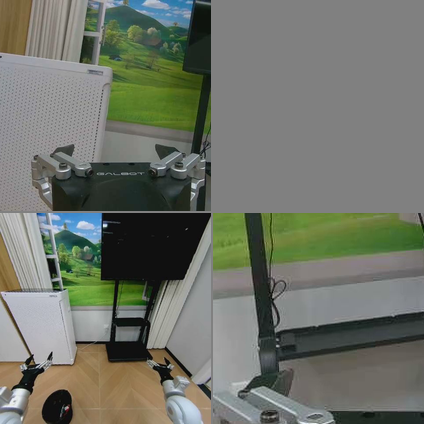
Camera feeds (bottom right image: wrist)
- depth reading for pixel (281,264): 1.2 m
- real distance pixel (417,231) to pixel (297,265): 0.4 m
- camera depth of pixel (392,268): 1.2 m
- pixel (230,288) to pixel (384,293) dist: 0.5 m
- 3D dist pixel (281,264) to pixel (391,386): 0.5 m
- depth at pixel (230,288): 1.2 m
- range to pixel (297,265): 1.2 m
